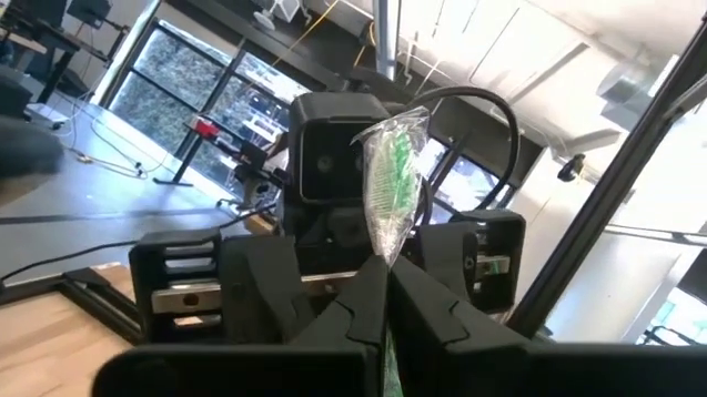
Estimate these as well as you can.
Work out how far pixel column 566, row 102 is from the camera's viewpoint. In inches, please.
137.3 inches.
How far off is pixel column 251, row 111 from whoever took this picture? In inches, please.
180.5 inches.
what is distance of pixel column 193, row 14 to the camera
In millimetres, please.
4613 millimetres.
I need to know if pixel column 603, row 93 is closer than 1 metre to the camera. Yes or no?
No.
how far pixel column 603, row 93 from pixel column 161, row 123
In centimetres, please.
471.6 centimetres.
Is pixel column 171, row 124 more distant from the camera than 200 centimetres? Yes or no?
Yes.
